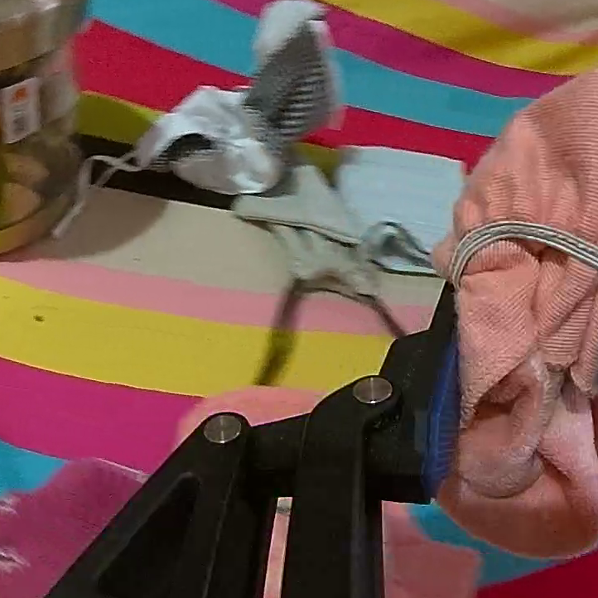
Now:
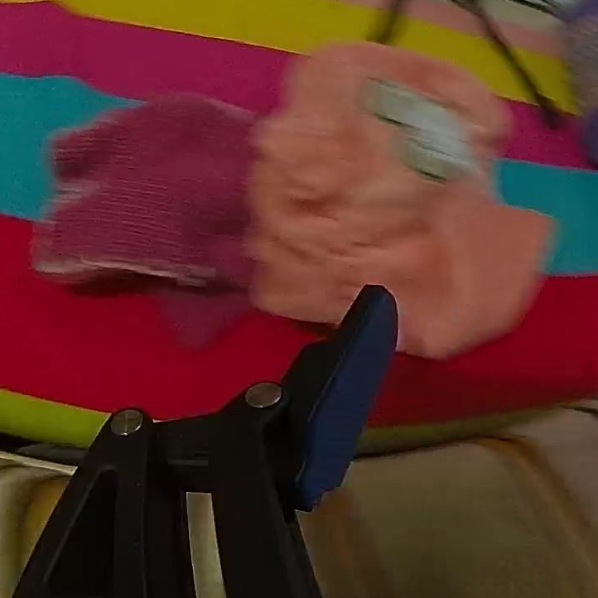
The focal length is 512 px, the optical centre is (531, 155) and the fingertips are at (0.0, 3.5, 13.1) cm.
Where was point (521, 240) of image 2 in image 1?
[453, 583]
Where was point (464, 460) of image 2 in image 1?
out of view
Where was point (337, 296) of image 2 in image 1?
out of view
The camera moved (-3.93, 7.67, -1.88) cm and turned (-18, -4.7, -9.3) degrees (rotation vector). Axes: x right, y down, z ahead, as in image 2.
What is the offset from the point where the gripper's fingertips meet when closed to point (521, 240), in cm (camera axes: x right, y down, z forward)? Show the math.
Same point in image 1: (453, 583)
Lens distortion: too large to triangulate
Estimated depth ≈ 22.3 cm
Right of the camera = (x − centre x) × depth / focal length = (521 − 531) × 22.3 / 512 = -0.4 cm
Down from the camera = (y − centre y) × depth / focal length = (240 − 155) × 22.3 / 512 = 3.7 cm
From the fingertips = (right, down, depth) − fingertips = (-0.4, 3.7, 22.3) − (0.0, 3.5, 13.1) = (-0.4, 0.2, 9.2) cm
Would the fingertips close on that exact spot? no
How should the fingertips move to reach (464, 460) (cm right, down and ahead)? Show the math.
Same point in image 1: out of view, so can't triangulate
Estimated depth ≈ 14.7 cm
Right of the camera ≈ -2.2 cm
Down from the camera ≈ 10.1 cm
From the fingertips = (right, down, depth) − fingertips = (-2.2, 10.1, 14.7) − (0.0, 3.5, 13.1) = (-2.2, 6.6, 1.6) cm
Would the fingertips close on that exact spot? no
